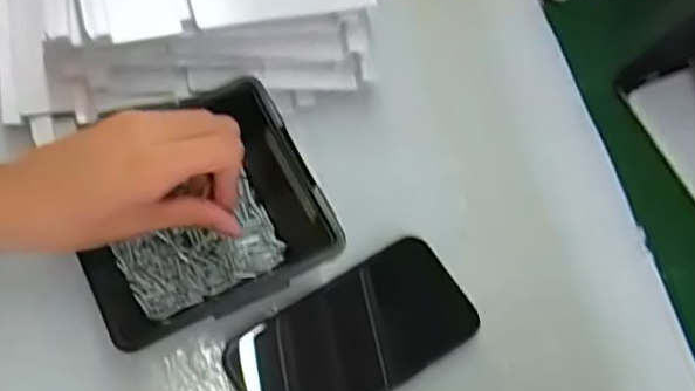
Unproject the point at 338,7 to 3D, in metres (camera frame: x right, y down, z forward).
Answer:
(-0.009, -0.113, 0.420)

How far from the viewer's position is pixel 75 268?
39.9 cm

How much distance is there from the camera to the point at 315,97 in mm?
469

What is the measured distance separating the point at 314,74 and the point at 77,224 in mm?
197

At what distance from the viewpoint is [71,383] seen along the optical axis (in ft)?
1.278

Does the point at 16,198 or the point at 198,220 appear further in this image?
the point at 198,220

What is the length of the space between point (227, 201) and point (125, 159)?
72 mm

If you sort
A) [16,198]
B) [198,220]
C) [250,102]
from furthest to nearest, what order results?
[250,102] > [198,220] > [16,198]

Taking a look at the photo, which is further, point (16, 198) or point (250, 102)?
point (250, 102)

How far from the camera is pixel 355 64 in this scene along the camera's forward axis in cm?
46.1

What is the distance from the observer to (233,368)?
40.9cm

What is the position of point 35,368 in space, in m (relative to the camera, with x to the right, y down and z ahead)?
(-0.191, 0.107, 0.388)

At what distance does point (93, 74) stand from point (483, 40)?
26.0 centimetres

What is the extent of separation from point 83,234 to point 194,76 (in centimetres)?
14.2

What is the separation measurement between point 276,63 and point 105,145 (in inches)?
5.97

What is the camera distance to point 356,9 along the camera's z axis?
42.5 centimetres

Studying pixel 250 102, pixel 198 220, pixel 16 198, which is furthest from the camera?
pixel 250 102

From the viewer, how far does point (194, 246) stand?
0.421 m

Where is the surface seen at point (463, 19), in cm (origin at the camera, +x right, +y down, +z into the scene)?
(7.1, -11.7, 48.7)

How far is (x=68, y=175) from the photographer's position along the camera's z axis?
1.039 feet

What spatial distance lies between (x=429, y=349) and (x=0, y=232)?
0.261 metres

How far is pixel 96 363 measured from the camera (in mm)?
394
